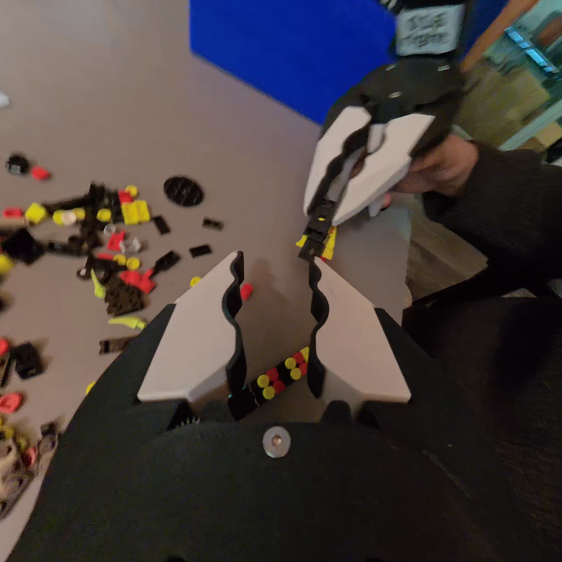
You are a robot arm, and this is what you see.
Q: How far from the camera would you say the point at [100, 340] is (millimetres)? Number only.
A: 138
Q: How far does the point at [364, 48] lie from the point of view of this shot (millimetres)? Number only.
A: 263
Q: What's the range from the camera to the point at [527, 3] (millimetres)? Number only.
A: 1558
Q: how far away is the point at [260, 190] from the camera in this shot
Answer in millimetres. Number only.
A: 246
